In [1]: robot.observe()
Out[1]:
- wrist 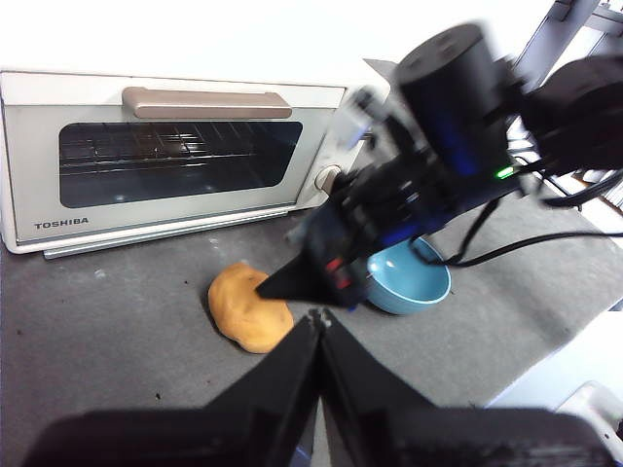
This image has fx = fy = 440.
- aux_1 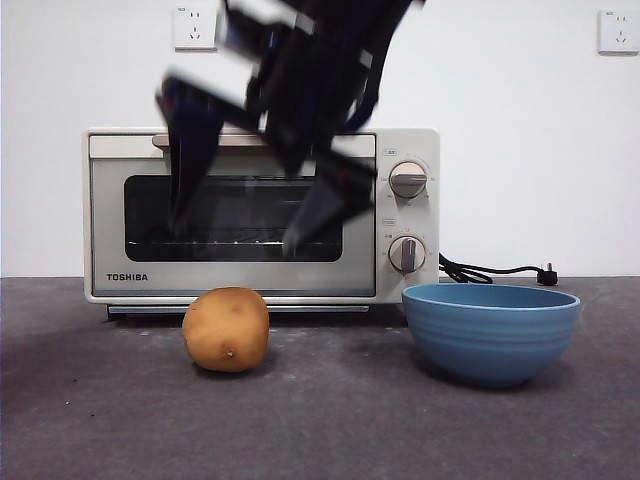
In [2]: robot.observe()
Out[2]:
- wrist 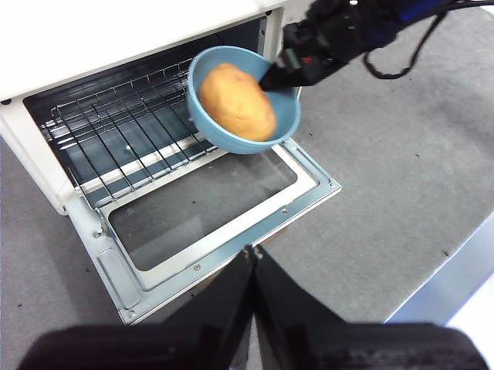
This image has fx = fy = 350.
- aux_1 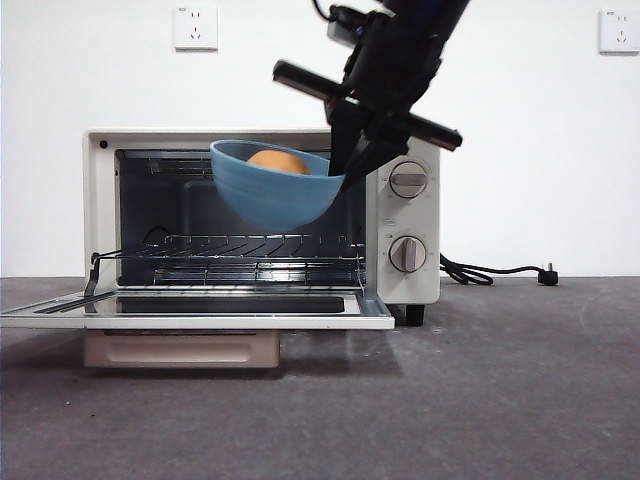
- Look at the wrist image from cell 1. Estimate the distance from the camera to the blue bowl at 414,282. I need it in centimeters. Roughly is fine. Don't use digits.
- fifty-four centimetres
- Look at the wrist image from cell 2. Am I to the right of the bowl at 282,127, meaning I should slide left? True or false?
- false
